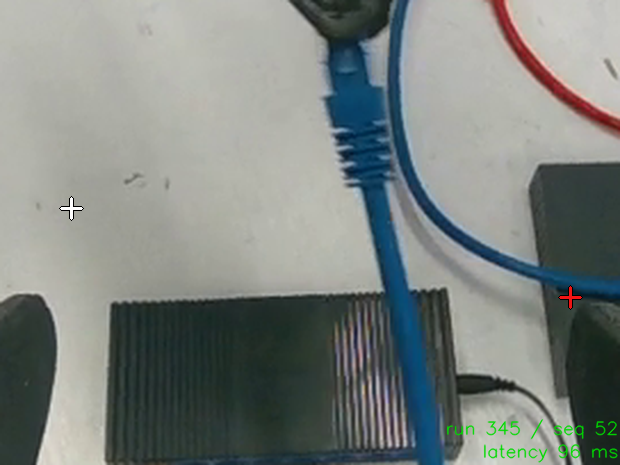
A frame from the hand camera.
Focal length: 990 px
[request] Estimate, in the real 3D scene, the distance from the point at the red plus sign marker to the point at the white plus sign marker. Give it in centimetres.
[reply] 22.5 cm
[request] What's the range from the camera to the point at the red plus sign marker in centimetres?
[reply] 41.5 cm
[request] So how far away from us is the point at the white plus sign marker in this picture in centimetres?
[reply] 45.5 cm
